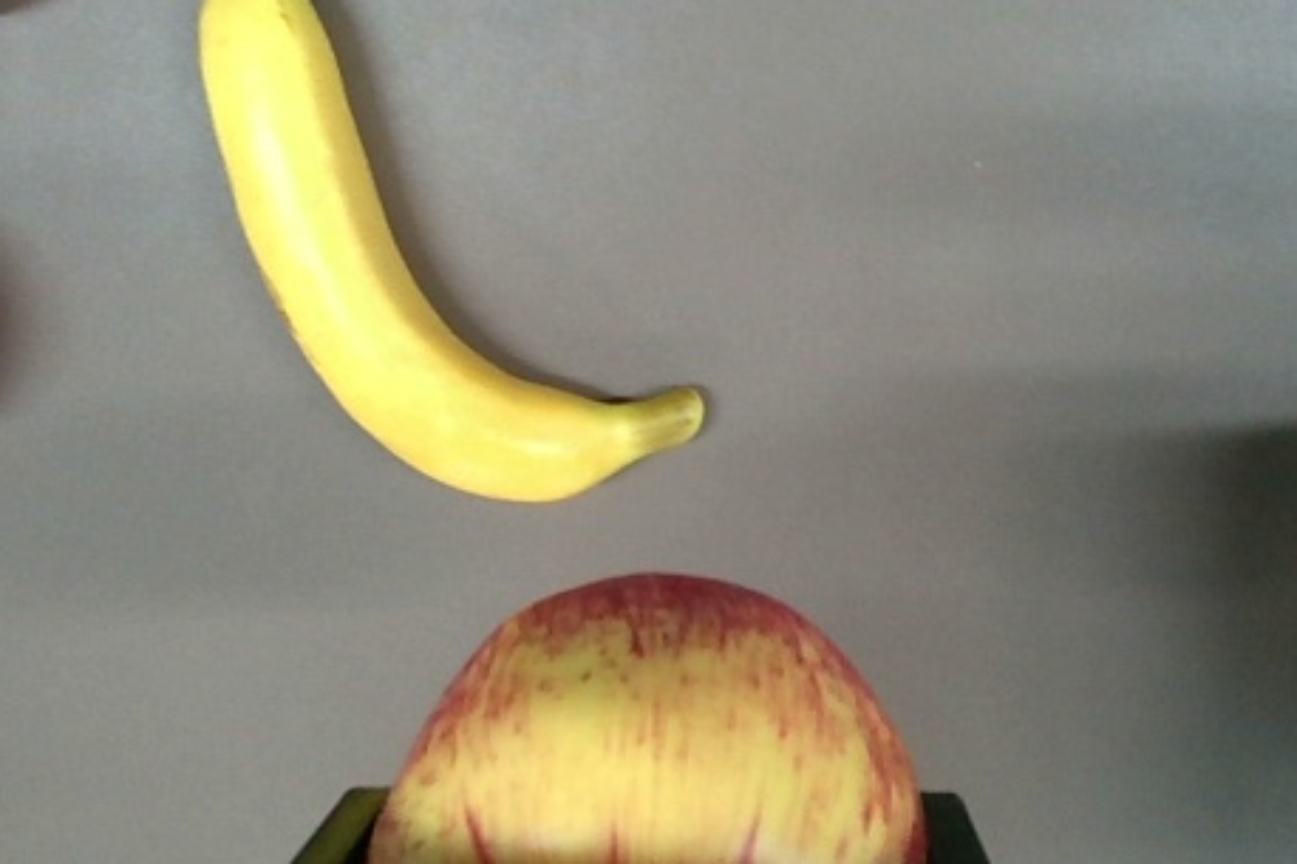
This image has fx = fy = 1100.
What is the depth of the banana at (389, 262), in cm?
31.3
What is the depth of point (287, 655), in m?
0.39
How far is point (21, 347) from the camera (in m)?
0.36
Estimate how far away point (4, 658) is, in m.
0.40
